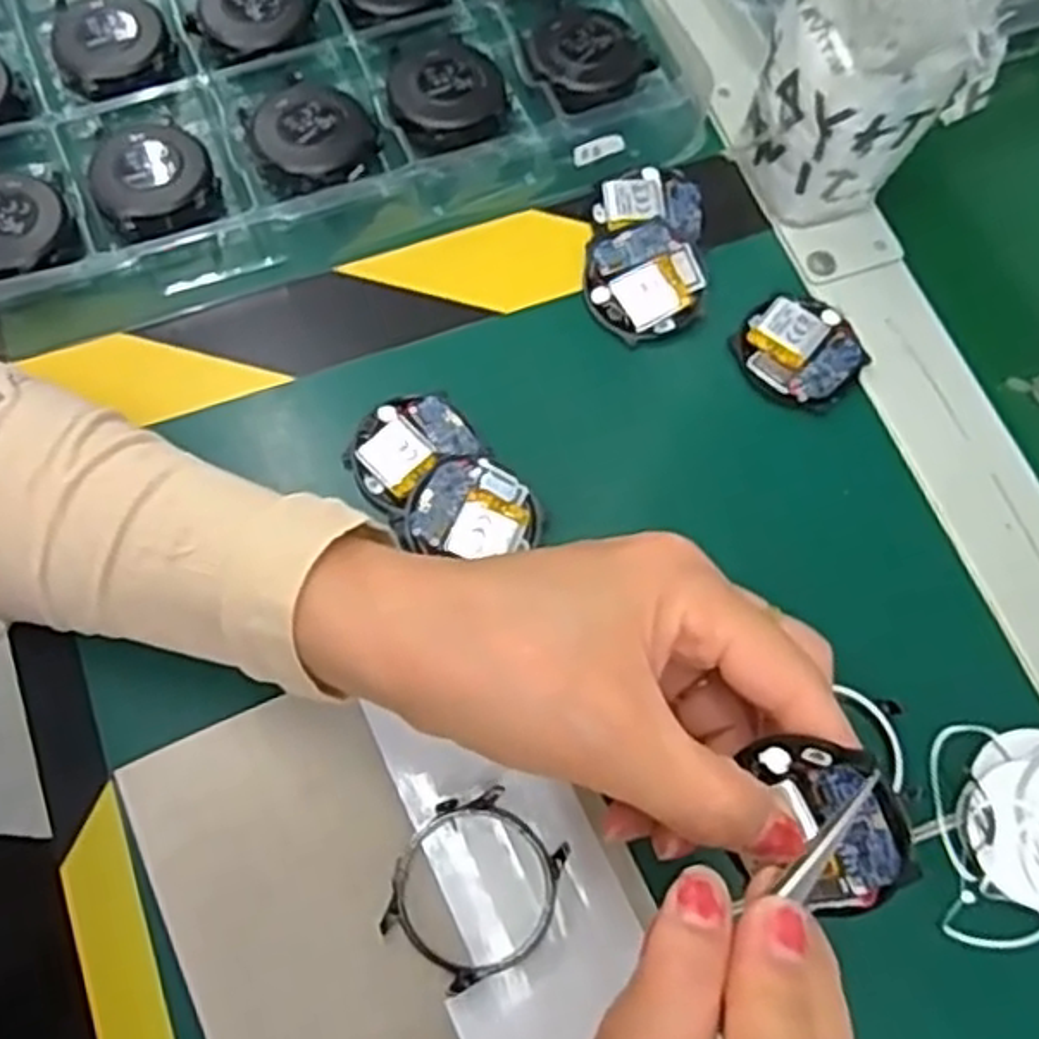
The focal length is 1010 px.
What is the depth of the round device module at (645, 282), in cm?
36.3
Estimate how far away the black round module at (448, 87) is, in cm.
38.2
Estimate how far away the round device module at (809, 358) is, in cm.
35.9
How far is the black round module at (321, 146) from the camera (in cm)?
37.4
